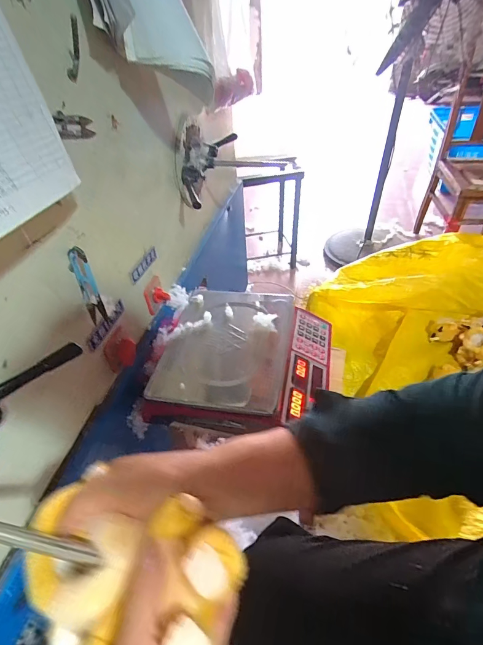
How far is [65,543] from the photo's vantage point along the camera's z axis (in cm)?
25.8

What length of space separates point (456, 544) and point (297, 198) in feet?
4.50

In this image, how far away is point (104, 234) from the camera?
54.6 centimetres

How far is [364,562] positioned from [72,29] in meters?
0.68

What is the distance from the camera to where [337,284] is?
1.27m

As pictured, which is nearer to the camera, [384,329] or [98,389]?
[98,389]

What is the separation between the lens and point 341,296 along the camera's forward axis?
3.947ft

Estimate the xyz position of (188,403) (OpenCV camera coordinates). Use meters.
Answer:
(-0.085, 0.129, 0.580)

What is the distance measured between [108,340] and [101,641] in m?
0.42

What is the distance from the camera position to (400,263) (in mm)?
1385

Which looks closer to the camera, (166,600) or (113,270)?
(166,600)

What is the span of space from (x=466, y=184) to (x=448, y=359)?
78.8cm

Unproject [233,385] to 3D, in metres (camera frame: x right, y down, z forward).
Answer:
(-0.013, 0.106, 0.602)

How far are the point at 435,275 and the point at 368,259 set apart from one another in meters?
0.26

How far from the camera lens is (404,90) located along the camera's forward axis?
4.766 ft

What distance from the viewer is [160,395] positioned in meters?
0.59

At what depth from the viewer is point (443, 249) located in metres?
1.40

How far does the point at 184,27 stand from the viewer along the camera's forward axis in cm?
46.3

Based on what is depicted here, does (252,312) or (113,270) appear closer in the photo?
(113,270)

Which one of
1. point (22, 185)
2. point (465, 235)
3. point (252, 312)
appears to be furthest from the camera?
point (465, 235)

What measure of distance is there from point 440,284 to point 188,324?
1082 millimetres

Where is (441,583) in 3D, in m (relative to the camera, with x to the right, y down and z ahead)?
(0.203, 0.264, 0.361)

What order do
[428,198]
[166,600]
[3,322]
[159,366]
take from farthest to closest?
[428,198] > [159,366] > [3,322] > [166,600]
